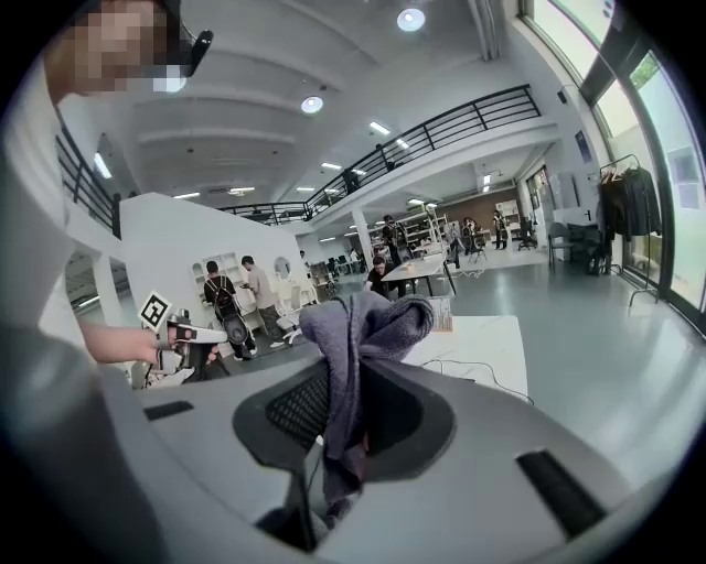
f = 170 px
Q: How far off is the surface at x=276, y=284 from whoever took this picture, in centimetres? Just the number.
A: 389.4
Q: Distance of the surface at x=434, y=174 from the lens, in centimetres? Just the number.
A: 326.2
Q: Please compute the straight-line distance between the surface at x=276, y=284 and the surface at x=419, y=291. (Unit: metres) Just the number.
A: 3.304
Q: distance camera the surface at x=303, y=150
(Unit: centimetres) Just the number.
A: 582.6
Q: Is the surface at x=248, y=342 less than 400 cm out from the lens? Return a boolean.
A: True
